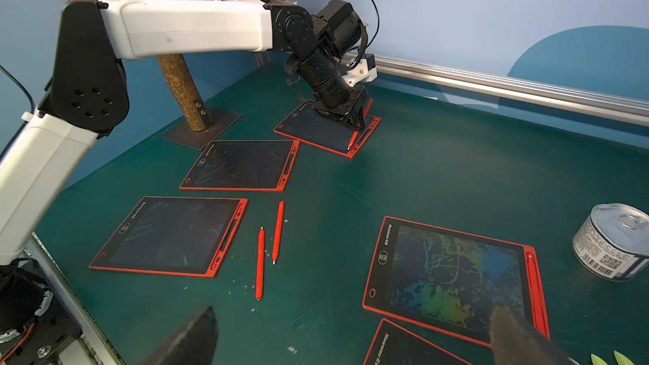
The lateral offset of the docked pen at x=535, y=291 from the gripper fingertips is 25.3 centimetres right.
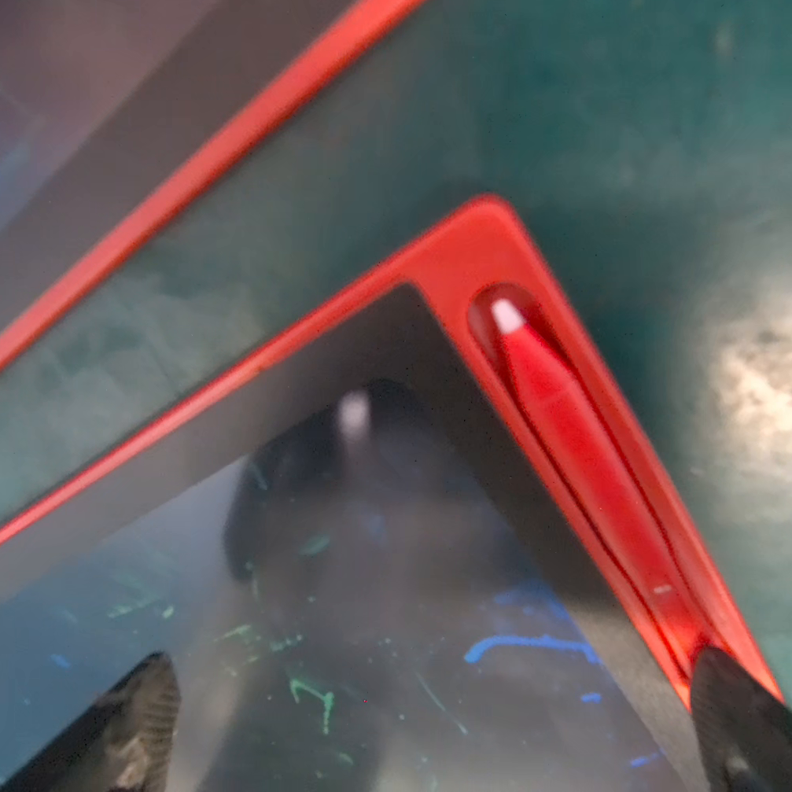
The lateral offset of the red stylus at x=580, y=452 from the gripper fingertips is 2.2 centimetres right.
